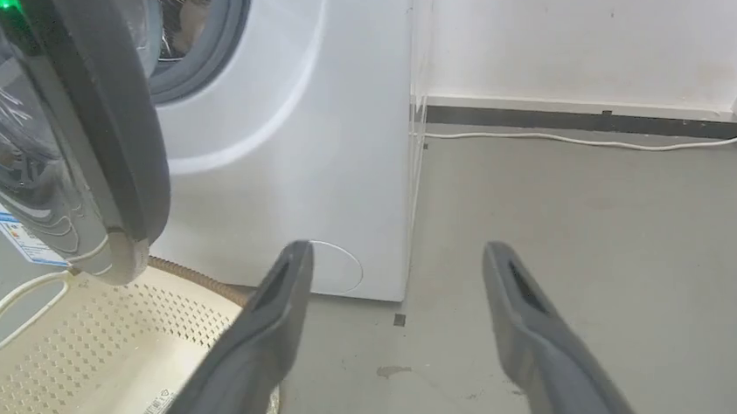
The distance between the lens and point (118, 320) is 56.9 cm.
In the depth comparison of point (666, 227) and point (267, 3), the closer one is point (267, 3).
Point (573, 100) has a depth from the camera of 91.4 cm.
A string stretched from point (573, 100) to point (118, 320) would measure 92.9 cm.
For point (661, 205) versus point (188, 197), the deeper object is point (661, 205).
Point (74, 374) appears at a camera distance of 53.2 cm.
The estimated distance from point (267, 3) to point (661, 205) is 76.0 cm.
